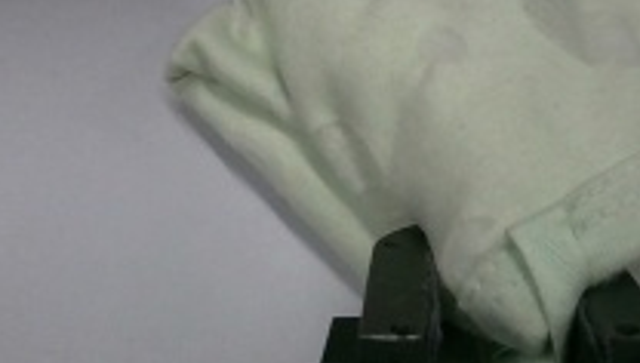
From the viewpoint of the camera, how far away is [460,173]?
88 millimetres

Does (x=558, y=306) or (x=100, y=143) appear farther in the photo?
(x=100, y=143)

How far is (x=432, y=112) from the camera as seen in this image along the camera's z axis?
3.61 inches

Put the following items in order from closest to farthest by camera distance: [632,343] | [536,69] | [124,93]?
1. [632,343]
2. [536,69]
3. [124,93]

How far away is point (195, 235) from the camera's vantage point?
5.02 inches

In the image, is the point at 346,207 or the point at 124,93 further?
the point at 124,93

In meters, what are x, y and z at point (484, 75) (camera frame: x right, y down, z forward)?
(0.023, -0.015, 0.093)

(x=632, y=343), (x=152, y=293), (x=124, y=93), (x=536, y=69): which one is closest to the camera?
(x=632, y=343)

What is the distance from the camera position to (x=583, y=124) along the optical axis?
0.088 meters

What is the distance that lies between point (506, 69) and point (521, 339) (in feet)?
0.125

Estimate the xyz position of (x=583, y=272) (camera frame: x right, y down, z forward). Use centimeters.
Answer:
(3.3, 1.1, 8.0)

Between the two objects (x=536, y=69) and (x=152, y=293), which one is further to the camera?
(x=152, y=293)

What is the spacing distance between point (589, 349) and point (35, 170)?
0.366 feet

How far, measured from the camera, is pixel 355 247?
0.096m

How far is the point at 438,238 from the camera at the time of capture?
8.8 centimetres

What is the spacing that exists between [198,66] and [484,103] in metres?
0.055

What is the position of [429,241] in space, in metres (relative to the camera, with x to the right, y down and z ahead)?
(0.015, 0.008, 0.092)

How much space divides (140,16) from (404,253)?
0.322 ft

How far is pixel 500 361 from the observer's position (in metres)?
0.084

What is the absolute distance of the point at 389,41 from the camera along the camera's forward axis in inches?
3.89

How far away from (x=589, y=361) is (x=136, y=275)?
0.082 metres

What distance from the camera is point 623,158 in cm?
8.6

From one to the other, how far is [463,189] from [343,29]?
3.2cm
